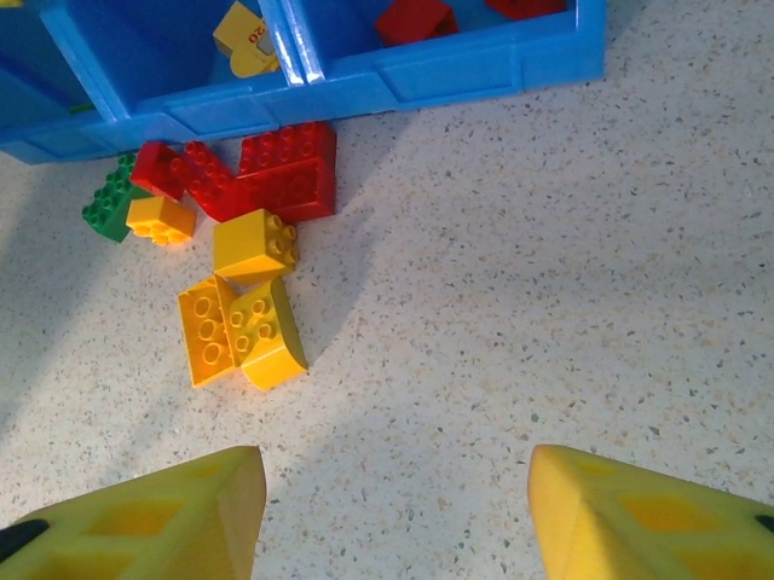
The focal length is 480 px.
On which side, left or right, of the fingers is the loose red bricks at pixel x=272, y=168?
Left.
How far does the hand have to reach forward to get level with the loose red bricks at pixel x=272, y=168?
Estimated 0.236 metres.
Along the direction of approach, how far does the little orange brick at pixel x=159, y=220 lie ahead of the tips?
0.238 metres or so.
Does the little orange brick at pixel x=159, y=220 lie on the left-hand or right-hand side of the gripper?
Left for the little orange brick at pixel x=159, y=220.
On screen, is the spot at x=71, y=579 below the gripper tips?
Yes.
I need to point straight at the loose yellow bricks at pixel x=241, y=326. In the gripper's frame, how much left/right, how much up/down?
To line the gripper up with the loose yellow bricks at pixel x=241, y=326 in its own frame, it should move 0.088 metres to the left and 0.067 metres down.
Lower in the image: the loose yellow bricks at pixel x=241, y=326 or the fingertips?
In the image, the fingertips appear lower than the loose yellow bricks at pixel x=241, y=326.
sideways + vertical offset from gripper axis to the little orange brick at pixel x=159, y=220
It's 0.157 metres to the left and 0.023 metres down in the gripper's frame.
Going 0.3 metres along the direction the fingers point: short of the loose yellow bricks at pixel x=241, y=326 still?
No
